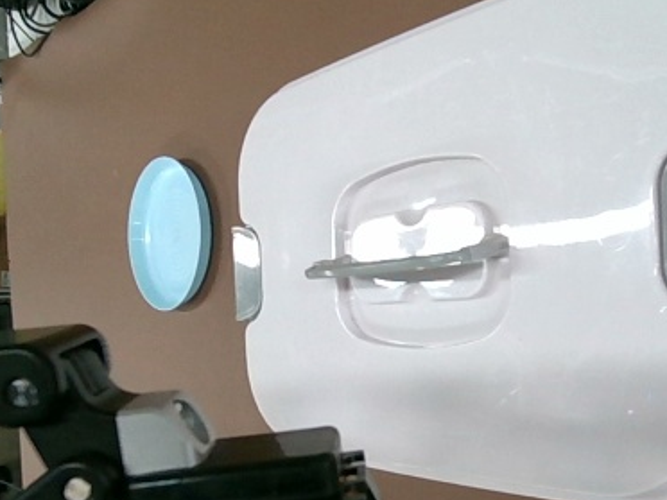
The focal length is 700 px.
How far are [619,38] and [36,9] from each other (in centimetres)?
110.7

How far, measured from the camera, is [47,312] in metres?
1.218

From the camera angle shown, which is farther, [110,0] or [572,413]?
[110,0]

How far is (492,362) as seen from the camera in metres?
0.322

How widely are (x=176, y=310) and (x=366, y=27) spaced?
428 mm

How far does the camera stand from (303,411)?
0.427 m

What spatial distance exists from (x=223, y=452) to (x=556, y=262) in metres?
0.207

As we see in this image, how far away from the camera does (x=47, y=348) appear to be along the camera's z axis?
0.126m

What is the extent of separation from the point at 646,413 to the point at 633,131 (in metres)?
0.114

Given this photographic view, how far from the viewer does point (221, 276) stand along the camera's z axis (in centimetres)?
80.5

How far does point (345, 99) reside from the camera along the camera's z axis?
41.0 centimetres

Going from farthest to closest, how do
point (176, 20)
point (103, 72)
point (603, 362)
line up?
1. point (103, 72)
2. point (176, 20)
3. point (603, 362)

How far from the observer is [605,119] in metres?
0.281

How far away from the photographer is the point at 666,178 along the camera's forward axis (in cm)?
25.7

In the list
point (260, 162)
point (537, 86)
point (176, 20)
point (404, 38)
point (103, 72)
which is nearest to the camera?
point (537, 86)

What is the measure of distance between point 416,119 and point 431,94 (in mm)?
15

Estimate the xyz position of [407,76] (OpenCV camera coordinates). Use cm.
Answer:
(4.0, -9.1, 37.2)

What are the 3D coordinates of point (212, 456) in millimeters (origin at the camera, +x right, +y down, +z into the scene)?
(-22, 38, 130)

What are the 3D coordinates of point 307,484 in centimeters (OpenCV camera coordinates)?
(-0.5, 4.2, 12.3)

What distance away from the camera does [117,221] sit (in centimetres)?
101.1

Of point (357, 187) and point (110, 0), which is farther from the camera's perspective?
point (110, 0)

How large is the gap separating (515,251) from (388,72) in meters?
0.130

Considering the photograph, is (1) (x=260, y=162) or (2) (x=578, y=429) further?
(1) (x=260, y=162)
